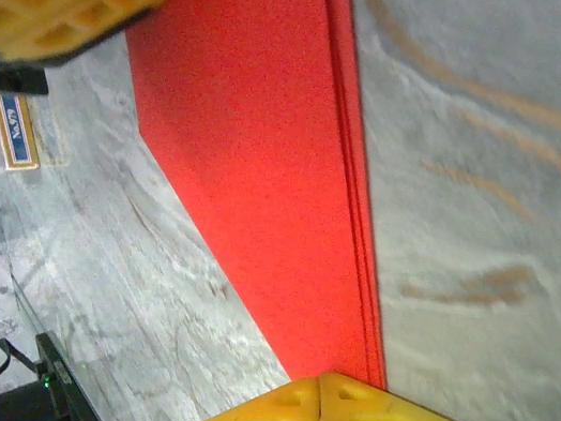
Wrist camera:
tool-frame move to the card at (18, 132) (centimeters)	20.3 to the left, then 1.8 up, then 21.7 forward
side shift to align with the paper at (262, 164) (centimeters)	1.3 to the left
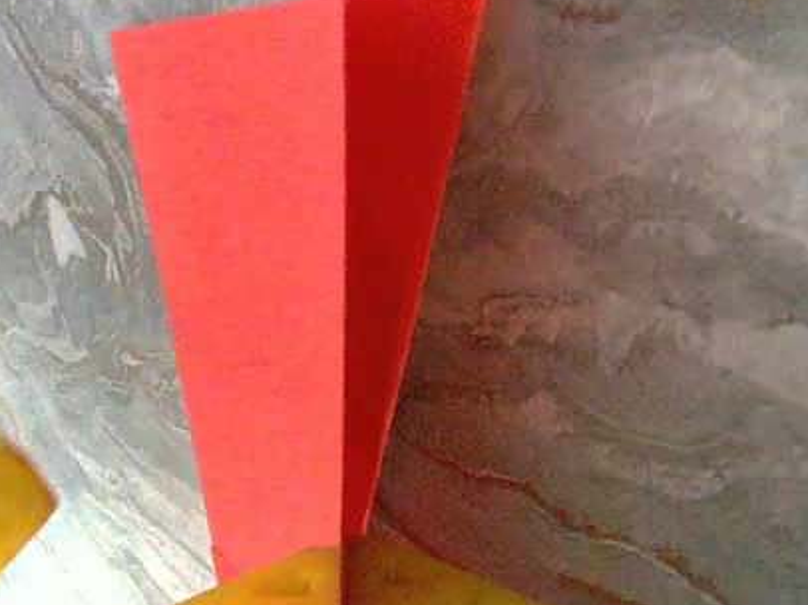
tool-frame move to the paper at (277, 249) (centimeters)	0.9 to the left, then 3.0 up, then 3.3 forward
